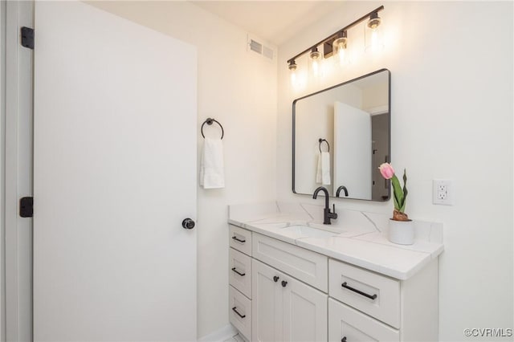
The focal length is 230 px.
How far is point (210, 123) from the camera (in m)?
1.65
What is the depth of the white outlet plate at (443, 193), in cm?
115.7
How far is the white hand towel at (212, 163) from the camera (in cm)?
160.2
